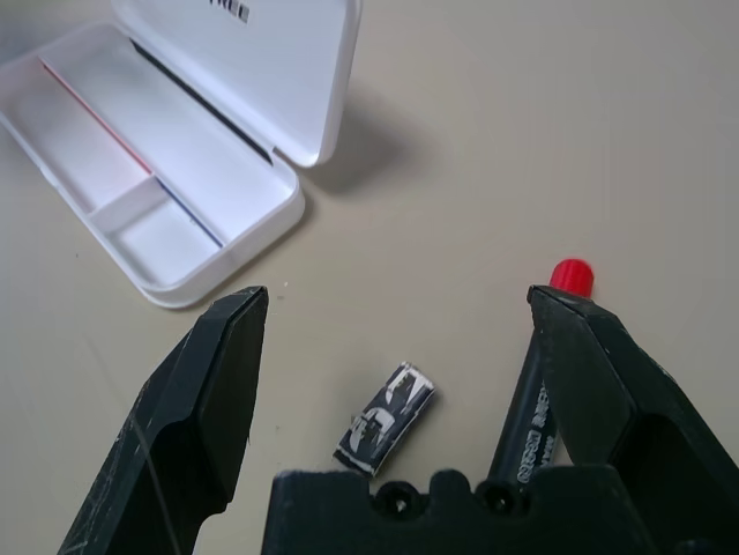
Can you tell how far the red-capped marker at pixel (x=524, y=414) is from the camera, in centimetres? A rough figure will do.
16 centimetres.

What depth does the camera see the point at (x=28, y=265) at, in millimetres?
213 millimetres.

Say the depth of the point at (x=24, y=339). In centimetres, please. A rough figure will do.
19 centimetres.

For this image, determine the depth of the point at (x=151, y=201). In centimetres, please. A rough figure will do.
22 centimetres.

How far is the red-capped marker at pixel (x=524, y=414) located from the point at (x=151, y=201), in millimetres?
194 millimetres.

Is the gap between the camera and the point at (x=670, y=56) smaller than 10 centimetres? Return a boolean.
False

